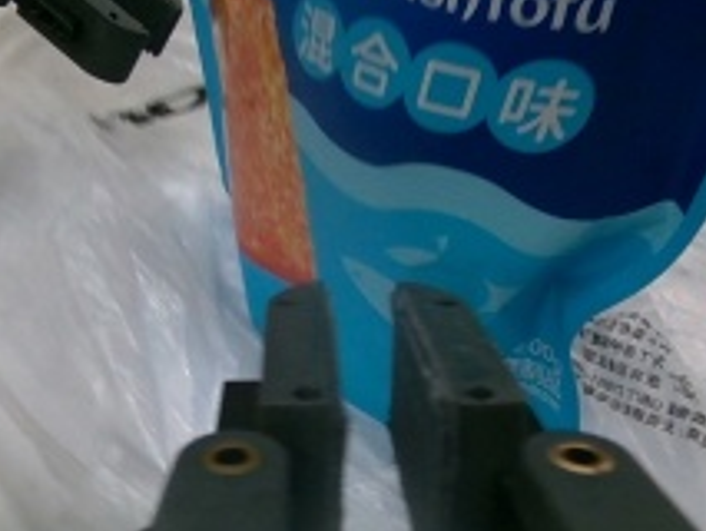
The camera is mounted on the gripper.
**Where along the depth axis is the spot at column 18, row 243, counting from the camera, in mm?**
The spot at column 18, row 243 sits about 254 mm away.

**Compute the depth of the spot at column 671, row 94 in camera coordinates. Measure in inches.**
The camera is 4.6 in from the spot at column 671, row 94.

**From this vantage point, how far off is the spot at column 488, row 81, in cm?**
Roughly 12.2 cm from the viewpoint.

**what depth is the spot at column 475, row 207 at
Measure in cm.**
Around 13.6 cm.

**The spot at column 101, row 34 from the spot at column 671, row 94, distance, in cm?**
Just about 17.0 cm.

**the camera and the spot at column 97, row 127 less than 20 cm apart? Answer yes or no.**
no

